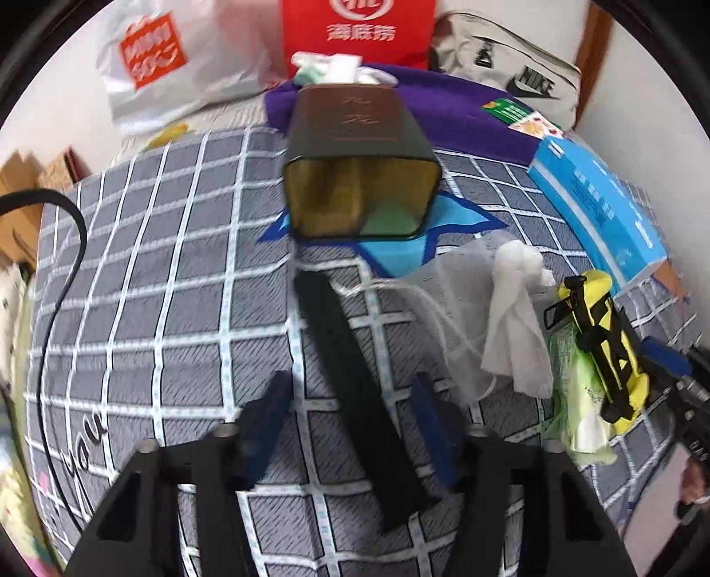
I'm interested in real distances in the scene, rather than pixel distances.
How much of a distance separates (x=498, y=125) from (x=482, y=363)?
0.231m

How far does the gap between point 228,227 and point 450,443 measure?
6.86 inches

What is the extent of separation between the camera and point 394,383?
0.405ft

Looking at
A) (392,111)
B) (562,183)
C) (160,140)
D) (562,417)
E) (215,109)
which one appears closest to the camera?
(562,417)

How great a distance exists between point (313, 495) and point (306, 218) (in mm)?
138

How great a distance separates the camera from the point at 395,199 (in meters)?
0.136

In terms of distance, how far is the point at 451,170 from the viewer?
19.9 centimetres

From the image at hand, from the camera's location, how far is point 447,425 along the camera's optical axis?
8.0cm

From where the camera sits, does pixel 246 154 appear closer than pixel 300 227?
No

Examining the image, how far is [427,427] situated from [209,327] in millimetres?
116

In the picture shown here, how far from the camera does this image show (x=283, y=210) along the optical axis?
6.61 inches

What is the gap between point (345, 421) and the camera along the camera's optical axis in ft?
0.363

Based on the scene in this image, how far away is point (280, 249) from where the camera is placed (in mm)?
154

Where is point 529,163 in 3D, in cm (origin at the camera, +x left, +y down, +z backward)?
(-19.7, -15.9, -22.0)

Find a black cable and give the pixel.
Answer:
(81, 235)

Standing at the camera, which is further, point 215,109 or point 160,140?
point 215,109

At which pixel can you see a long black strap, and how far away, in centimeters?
(355, 377), 12.0 centimeters

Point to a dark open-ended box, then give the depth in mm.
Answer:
(360, 178), 121 mm

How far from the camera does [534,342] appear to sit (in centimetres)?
11.2

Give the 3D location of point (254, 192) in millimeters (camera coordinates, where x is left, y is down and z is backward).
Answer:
(69, -84, -177)
